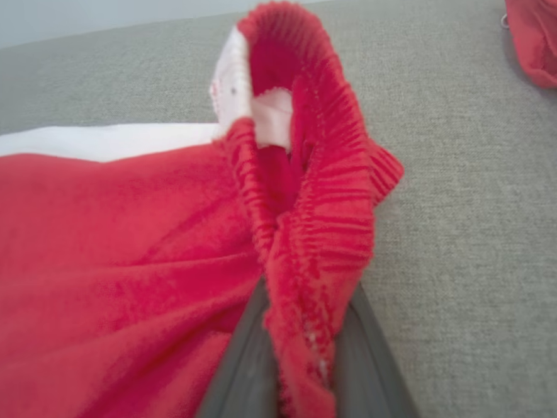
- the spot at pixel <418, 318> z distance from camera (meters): 0.091
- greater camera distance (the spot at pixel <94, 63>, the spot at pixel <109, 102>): spot at pixel <94, 63>
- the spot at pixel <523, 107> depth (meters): 0.129
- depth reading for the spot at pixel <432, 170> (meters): 0.120
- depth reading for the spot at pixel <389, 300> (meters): 0.096
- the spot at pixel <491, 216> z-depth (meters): 0.103
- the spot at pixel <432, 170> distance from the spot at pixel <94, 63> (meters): 0.252
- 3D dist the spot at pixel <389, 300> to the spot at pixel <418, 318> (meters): 0.011
